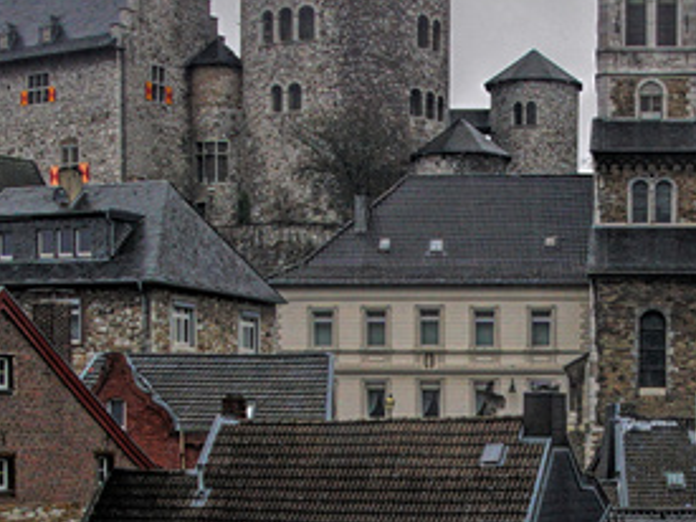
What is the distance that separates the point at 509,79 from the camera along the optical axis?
65341 millimetres

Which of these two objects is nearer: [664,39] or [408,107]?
[664,39]

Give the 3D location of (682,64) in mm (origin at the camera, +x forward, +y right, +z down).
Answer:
(48032, 9049, -5308)

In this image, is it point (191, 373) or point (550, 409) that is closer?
point (550, 409)

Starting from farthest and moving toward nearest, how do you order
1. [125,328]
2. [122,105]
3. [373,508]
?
1. [122,105]
2. [125,328]
3. [373,508]

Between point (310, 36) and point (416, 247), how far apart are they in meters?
18.2

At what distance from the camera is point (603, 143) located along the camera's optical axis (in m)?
45.8

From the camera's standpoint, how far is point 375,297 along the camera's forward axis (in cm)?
4770

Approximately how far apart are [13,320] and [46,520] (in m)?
2.63

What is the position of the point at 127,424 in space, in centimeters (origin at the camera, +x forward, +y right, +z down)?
(2790, -321, 241)

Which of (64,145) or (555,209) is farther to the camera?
(64,145)

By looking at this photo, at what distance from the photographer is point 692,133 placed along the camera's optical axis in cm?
4639

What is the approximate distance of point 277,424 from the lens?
2471cm

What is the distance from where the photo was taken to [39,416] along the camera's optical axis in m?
23.8

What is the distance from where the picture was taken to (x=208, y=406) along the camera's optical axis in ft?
105

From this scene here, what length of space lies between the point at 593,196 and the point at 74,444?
26621mm

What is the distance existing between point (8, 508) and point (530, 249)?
2620 cm

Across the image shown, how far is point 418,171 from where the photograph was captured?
57.9 m

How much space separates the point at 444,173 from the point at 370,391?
26.0ft

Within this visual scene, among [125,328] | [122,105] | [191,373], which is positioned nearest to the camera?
[191,373]

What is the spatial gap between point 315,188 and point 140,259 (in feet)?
65.3

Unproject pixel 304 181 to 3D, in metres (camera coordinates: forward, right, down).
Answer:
(63.67, -1.40, -2.81)

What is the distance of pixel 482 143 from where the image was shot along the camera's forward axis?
59.5 metres
